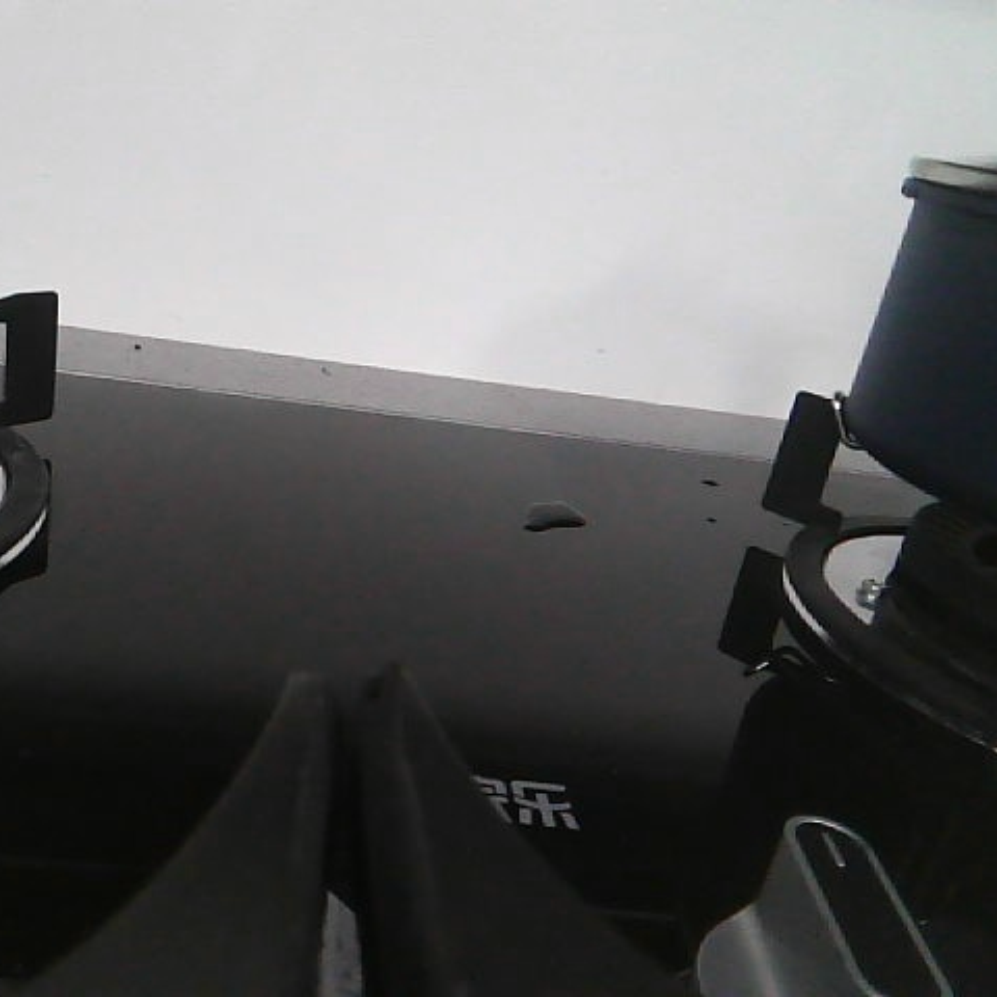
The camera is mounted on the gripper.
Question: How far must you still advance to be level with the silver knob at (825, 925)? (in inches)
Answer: About 1.1 inches

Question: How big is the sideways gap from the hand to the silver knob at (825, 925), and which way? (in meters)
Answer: 0.076 meters to the right

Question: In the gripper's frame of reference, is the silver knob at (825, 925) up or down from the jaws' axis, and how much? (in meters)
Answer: 0.055 meters down

